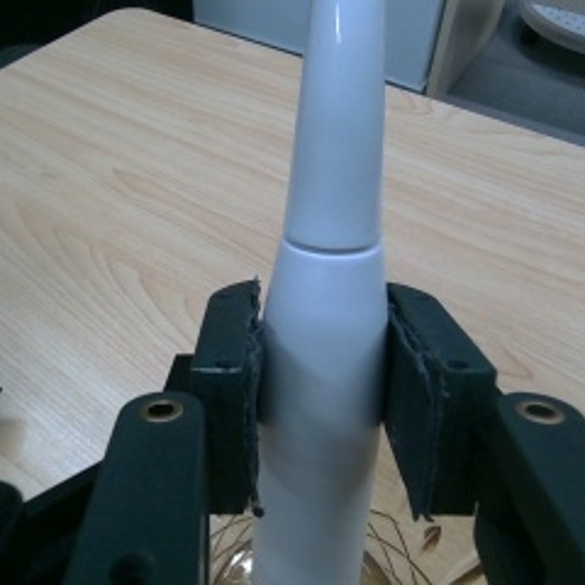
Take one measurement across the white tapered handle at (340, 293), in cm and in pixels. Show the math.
Physical size ≈ 1.9 cm
Edge pixels: (270, 290), (386, 295)
Apparent size = √((386 - 270)² + (295 - 290)²) = 116 px
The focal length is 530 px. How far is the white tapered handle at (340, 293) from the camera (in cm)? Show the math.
Distance from the camera = focal length · physical size / apparent size = 530 · 1.9 / 116 = 8.7 cm
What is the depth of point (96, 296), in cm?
26.3
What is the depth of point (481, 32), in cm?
155.5
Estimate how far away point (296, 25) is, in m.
1.44
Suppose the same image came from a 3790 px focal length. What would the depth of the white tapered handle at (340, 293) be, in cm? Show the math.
Distance from the camera = focal length · physical size / apparent size = 3790 · 1.9 / 116 = 62.1 cm
